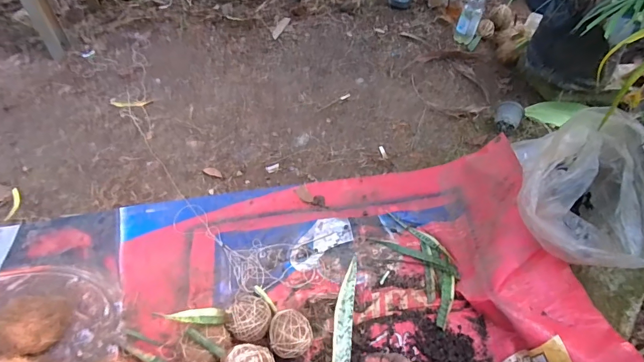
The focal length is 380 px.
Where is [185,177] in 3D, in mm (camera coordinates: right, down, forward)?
(-315, -10, 924)

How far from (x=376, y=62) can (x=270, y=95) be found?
1.259ft

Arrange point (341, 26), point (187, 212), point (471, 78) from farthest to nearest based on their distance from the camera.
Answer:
point (341, 26), point (471, 78), point (187, 212)

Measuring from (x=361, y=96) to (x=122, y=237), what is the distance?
2.315ft

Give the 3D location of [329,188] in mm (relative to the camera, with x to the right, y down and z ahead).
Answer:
(20, 16, 893)

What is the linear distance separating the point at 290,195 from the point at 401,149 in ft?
1.025

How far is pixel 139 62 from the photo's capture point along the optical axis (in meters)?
1.268

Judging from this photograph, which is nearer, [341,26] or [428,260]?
[428,260]

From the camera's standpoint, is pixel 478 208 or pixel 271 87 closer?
pixel 478 208

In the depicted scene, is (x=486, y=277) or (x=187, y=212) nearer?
(x=486, y=277)

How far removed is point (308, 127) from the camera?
1041 mm

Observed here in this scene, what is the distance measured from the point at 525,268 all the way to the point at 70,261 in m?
0.836

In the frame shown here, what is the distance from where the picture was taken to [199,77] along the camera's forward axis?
120.8 cm

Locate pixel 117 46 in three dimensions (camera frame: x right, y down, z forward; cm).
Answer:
(-67.7, -45.3, 132.0)

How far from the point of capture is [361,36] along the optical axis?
52.99 inches

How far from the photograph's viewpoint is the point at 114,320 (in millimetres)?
709

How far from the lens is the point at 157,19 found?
1.420 m

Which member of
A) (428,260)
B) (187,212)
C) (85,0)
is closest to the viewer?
(428,260)

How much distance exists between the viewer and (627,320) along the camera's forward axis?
23.25 inches

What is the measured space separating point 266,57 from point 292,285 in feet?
2.708

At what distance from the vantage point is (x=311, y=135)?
40.01 inches

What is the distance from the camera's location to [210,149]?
0.985m

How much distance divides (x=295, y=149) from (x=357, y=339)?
49.5cm
